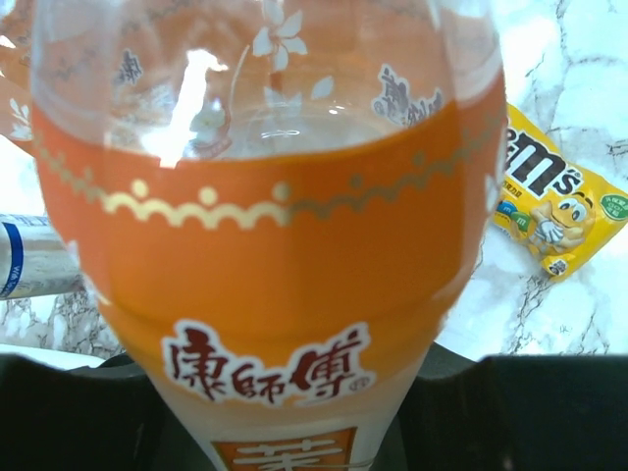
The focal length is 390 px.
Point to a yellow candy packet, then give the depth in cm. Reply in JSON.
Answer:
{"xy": [554, 206], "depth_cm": 20.7}

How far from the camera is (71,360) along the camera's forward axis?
8.69 inches

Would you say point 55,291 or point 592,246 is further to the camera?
point 55,291

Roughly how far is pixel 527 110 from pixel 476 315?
13.1cm

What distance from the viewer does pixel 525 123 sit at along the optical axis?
22.1cm

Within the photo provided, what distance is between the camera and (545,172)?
21.1cm

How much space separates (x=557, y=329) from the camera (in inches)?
8.92

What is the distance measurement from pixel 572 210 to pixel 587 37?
0.11 metres

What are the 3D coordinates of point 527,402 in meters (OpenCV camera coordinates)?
(0.020, 0.015, 0.036)

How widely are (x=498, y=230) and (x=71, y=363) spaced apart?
0.27m

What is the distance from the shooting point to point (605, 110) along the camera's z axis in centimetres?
22.0

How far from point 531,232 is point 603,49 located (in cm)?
11.7

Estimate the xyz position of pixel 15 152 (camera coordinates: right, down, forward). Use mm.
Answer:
(-317, -92, 400)

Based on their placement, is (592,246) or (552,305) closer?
(592,246)

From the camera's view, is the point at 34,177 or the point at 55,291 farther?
the point at 34,177

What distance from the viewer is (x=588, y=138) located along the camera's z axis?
0.22 m

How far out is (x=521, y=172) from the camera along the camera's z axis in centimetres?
21.5

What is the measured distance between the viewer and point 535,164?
0.699 ft
